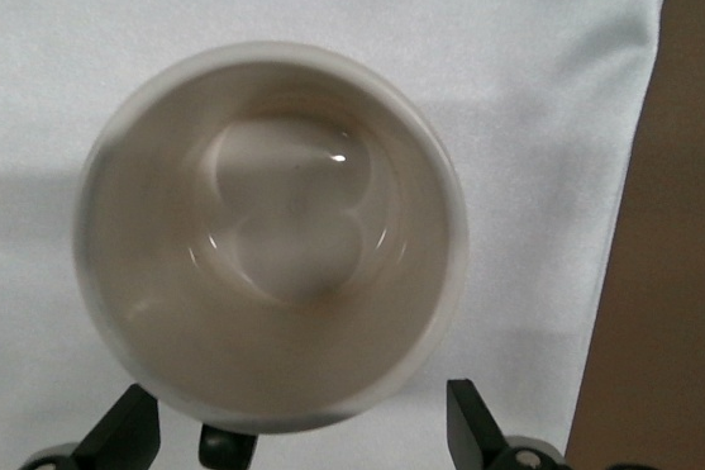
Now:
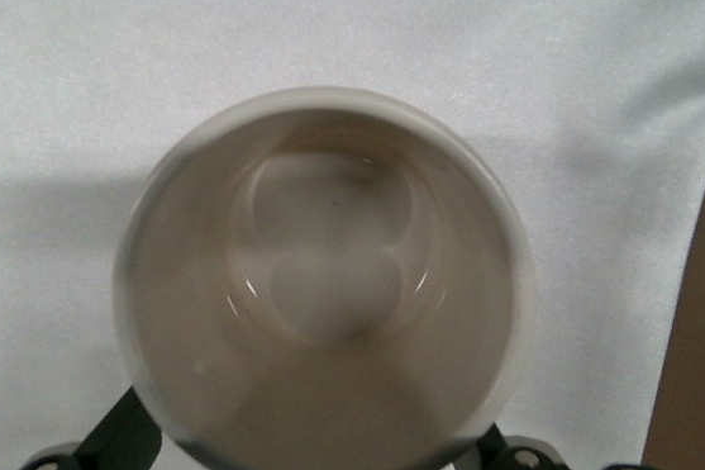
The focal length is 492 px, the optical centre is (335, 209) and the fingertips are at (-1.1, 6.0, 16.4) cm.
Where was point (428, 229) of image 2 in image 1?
[385, 191]
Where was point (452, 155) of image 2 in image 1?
[396, 113]
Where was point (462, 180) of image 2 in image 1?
[408, 139]
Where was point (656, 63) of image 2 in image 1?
[586, 17]
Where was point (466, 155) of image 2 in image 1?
[409, 112]
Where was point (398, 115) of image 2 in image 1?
[344, 71]
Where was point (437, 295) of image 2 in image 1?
[394, 252]
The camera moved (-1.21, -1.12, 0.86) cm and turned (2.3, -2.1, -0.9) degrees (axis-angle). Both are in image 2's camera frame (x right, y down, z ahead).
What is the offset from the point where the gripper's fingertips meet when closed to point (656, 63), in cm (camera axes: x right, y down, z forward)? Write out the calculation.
Match in image 1: (586, 17)
Lens distortion: small
With the camera's turn undone = (586, 17) rotated by (-2.3, 2.1, 0.9) degrees = (608, 40)
Shift in x = 608 - 656 = -48 px
Pixels from centre = 608 - 335 = 273 px
Depth = (focal length · move right - pixels from centre · move ahead) / shift = (492 · (-1.21) - 273 · 0.86) / (-48) = (-595.32 - 234.78) / (-48) = -830.1 / (-48) = 17.3 cm
Right of the camera = (x - centre x) · depth / focal length = (656 - 335) · 17.3 / 492 = 11.3 cm
Down from the camera = (y - centre y) · depth / focal length = (63 - 209) · 17.3 / 492 = -5.1 cm
From the fingertips = (right, down, depth) - fingertips = (11.3, -5.1, 17.3) - (-1.1, 6.0, 16.4) = (12.4, -11.1, 0.9) cm
Would the fingertips close on that exact spot? no
